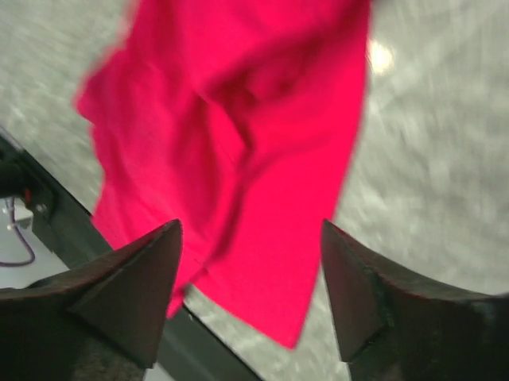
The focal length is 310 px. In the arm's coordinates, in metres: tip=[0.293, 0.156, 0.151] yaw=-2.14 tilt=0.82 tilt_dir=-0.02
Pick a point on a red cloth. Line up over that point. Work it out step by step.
Red cloth: at (221, 109)
Going straight down, the gripper lands at: (337, 181)
Offset right in the image: about -0.107 m
Offset up in the image: about 0.063 m
Image right, in the arm's axes = (cos(yaw), sin(yaw)) = (cos(-2.14), sin(-2.14)) = (-0.539, -0.842)
Image up, in the arm's axes = (-sin(yaw), cos(yaw)) = (0.842, -0.539)
Move = offset right * image right + offset up * image up = -0.107 * (-0.539, -0.842) + 0.063 * (0.842, -0.539) = (0.111, 0.056) m
Goal = tip + move = (0.293, 0.156) + (0.111, 0.056) = (0.404, 0.212) m
Distance to move = sqrt(0.111^2 + 0.056^2) = 0.124 m
Lined up before the move (within 0.02 m)? 0.124 >= 0.02, so no
